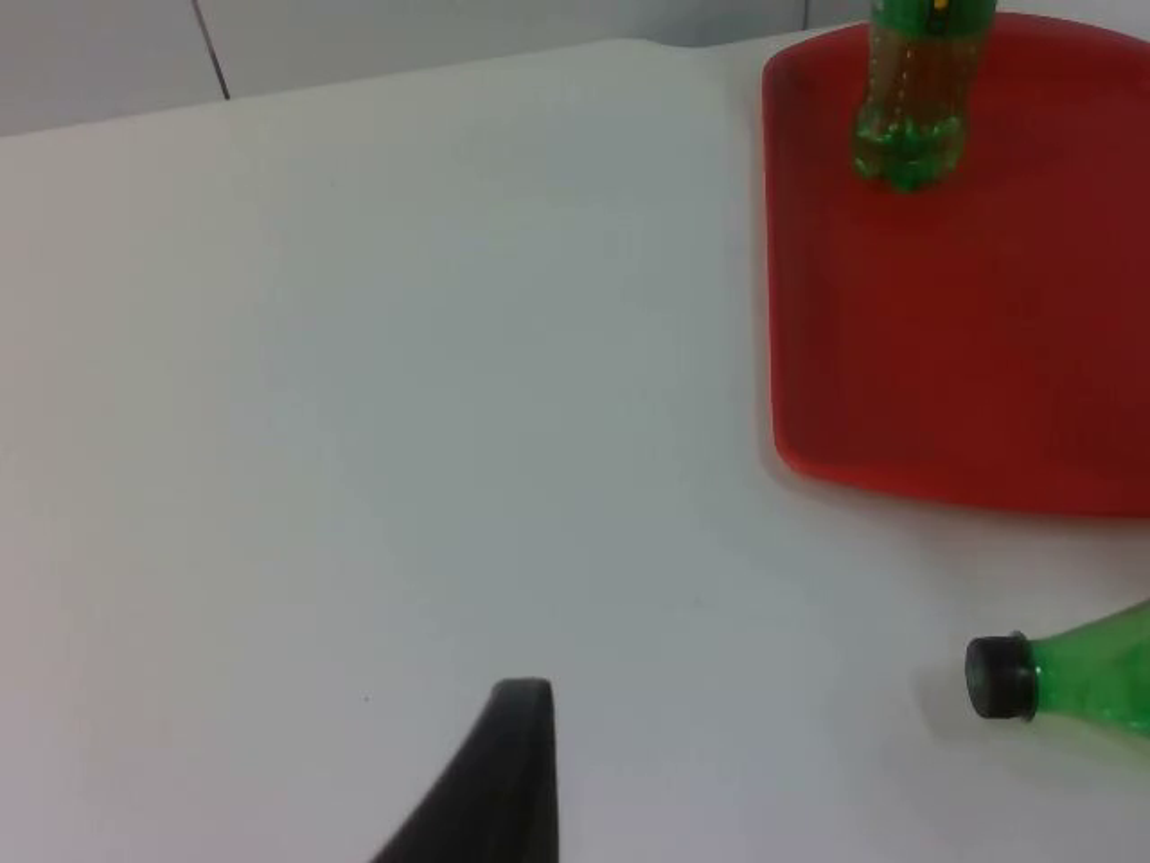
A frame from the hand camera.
How far off is the black cap from whoever took this picture? Answer in a sentence.
Answer: The depth is 39.5 centimetres.
Edge to edge, how wide is the black cap? Answer in a sentence.
Answer: It measures about 2.4 centimetres.
